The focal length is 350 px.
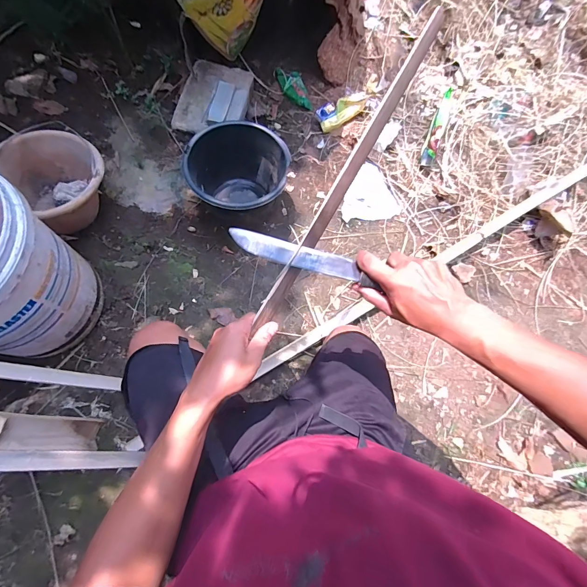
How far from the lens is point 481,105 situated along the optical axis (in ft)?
3.88

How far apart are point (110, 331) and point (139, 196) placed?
414 millimetres

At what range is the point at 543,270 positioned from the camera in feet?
3.57

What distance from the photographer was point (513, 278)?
108.1 centimetres

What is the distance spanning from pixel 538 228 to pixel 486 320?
36.08 inches

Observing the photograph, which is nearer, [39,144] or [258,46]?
[39,144]

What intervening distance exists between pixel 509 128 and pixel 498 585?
1.33m

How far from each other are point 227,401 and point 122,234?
62.8cm

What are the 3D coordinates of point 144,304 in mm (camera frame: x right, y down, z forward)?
(-394, 30, 918)

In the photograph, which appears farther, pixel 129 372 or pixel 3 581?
pixel 3 581

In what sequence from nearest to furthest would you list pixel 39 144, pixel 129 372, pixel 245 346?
1. pixel 245 346
2. pixel 129 372
3. pixel 39 144

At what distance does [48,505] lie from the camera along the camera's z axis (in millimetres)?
741

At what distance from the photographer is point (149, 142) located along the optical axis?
1084 mm

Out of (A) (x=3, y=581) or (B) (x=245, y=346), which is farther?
(A) (x=3, y=581)

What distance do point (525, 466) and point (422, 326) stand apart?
0.74 meters

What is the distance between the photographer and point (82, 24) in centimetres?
109.5

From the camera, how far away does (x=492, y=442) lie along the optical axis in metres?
0.91

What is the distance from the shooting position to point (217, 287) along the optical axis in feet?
3.22

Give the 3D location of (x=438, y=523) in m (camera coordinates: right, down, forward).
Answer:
(0.102, 0.162, 0.249)

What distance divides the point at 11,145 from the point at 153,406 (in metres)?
0.76

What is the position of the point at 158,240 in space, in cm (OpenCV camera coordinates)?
(-38.9, -15.2, 99.6)

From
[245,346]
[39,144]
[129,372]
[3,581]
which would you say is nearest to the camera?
[245,346]

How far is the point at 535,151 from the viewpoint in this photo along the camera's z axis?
1130 mm
